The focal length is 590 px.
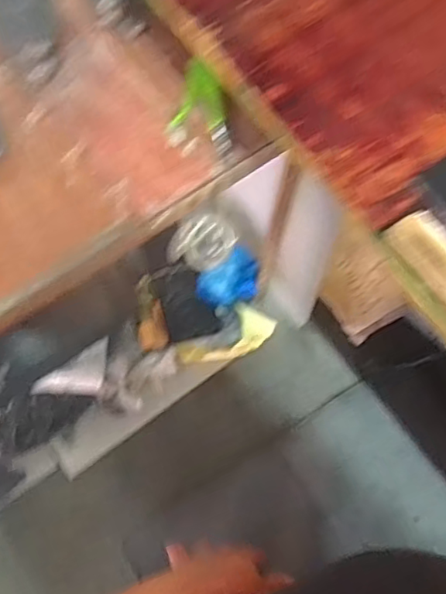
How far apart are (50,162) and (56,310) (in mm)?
418

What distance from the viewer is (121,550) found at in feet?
4.122

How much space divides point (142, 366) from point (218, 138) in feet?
1.888

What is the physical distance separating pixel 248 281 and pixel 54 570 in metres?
0.757

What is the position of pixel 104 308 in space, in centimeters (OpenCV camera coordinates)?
(-24.6, 2.7, 122.0)

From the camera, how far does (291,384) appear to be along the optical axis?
55.39 inches

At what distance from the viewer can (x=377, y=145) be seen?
59.7 cm

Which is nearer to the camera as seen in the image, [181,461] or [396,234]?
[396,234]

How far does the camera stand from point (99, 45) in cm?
91.8

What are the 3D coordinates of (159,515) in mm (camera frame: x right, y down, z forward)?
(-144, 496, 1286)

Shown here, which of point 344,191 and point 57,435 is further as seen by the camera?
point 57,435

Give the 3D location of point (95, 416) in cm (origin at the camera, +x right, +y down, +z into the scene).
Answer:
(-26.6, 25.0, 120.6)

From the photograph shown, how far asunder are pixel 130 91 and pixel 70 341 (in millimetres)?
510

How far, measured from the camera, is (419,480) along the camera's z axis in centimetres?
127.2

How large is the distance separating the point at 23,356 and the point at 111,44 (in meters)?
0.576

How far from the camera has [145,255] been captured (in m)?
1.258

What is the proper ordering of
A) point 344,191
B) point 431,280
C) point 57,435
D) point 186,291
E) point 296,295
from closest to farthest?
point 431,280
point 344,191
point 57,435
point 186,291
point 296,295

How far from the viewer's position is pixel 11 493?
3.760ft

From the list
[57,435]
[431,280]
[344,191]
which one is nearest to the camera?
[431,280]

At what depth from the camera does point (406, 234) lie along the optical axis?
1.772 feet

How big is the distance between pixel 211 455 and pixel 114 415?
26.1cm

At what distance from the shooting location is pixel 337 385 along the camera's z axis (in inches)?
55.02

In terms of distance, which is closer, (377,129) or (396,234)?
(396,234)
